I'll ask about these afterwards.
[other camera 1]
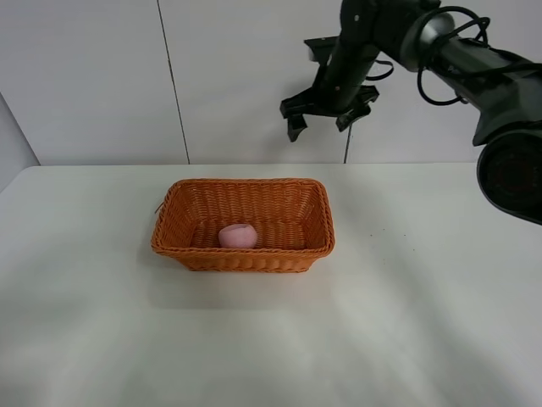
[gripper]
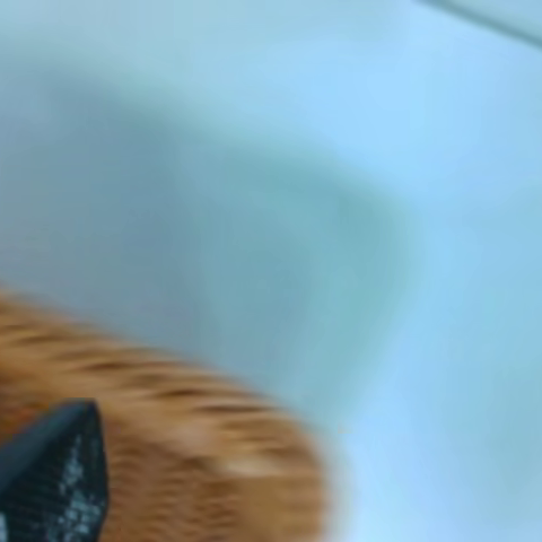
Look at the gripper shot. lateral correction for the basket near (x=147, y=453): Left
